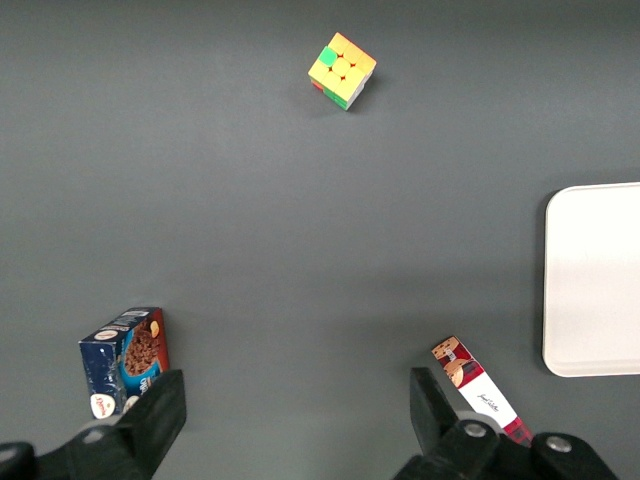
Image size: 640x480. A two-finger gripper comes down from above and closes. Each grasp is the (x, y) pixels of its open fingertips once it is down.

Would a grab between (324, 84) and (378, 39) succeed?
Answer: No

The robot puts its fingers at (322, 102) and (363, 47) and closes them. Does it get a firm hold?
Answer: Yes

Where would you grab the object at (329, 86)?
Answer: [[316, 54], [366, 93]]

